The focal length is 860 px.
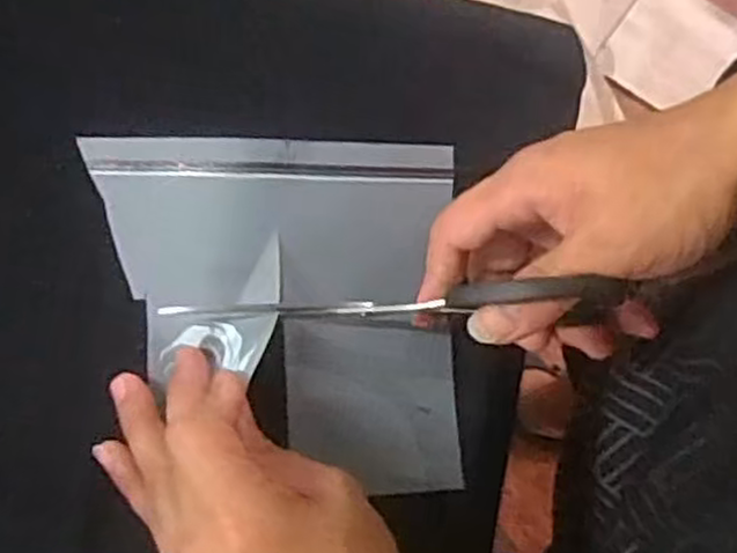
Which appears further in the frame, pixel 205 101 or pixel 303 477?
pixel 205 101

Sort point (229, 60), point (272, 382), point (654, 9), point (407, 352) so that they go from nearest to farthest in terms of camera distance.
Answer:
point (272, 382) → point (407, 352) → point (229, 60) → point (654, 9)

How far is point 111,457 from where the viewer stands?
350 millimetres

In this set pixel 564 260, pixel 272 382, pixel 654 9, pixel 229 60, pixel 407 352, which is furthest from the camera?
pixel 654 9

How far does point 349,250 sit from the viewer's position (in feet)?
1.206

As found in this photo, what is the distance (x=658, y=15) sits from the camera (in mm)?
1474

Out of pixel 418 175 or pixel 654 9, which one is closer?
pixel 418 175

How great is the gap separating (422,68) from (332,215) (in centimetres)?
10.8

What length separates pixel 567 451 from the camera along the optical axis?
53.6 cm

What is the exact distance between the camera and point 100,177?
0.378m

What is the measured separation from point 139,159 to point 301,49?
0.106m

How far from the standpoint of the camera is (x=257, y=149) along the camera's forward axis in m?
0.358

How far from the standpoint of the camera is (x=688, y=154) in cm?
30.6

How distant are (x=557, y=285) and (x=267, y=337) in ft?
0.396

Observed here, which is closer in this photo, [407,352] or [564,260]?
[564,260]

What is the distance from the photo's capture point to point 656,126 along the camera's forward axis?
31.7cm

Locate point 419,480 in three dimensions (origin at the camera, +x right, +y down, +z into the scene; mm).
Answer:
(22, 89, 369)

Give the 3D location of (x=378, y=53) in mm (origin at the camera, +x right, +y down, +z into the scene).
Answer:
(5, -110, 428)

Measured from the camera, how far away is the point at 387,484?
1.201ft

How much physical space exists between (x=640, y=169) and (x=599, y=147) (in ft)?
0.063

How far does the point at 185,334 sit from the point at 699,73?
1.288 meters

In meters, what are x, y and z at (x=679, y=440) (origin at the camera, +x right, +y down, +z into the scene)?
(0.128, 0.067, 0.354)

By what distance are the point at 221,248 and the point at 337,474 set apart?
4.23 inches
